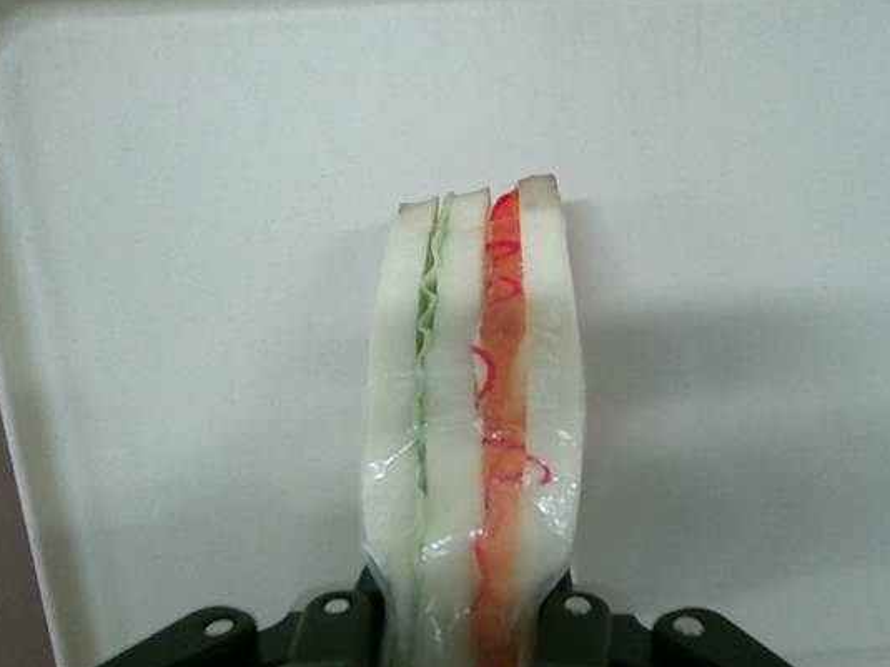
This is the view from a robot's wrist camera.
left-right and up-down from the gripper's centerline to the tray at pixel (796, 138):
102 mm right; 112 mm up
